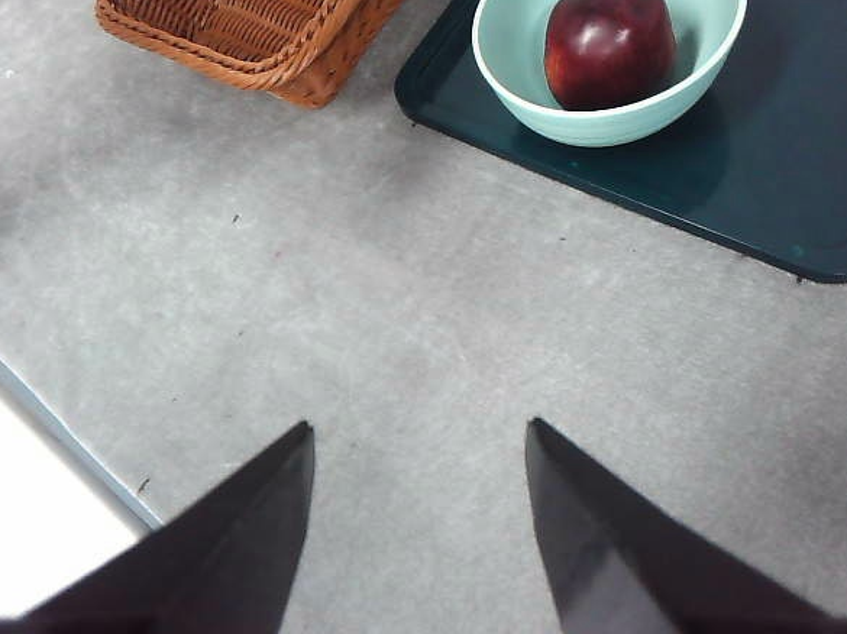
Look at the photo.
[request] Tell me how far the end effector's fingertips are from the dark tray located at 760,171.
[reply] 25.3 centimeters.
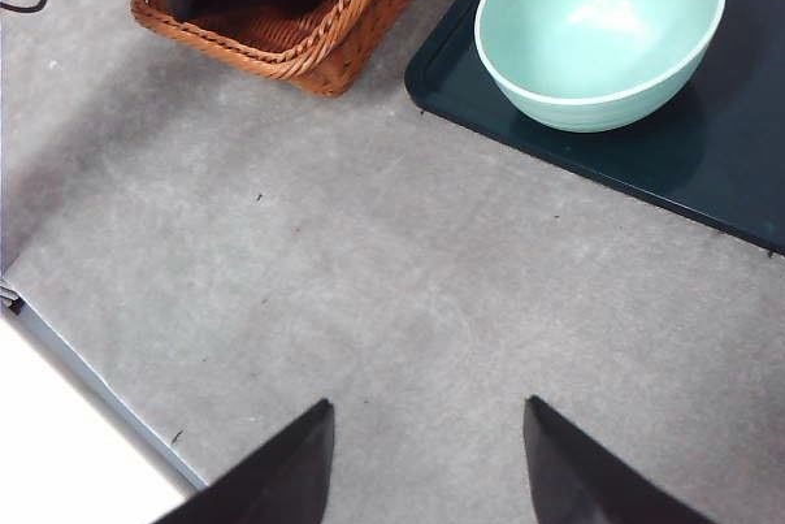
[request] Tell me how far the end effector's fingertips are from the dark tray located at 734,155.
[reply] 25.4 centimeters.
